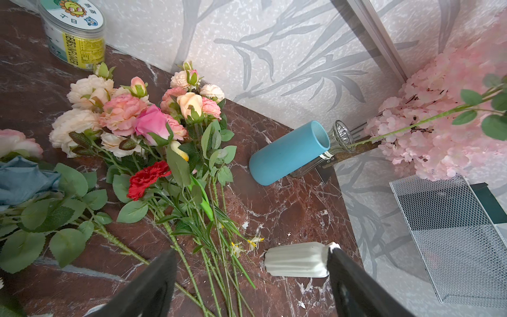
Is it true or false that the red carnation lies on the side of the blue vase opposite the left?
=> false
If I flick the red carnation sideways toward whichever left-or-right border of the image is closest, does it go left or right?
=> left
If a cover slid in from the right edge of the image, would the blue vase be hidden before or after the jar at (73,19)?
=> before
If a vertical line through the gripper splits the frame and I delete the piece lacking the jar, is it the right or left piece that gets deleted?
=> right
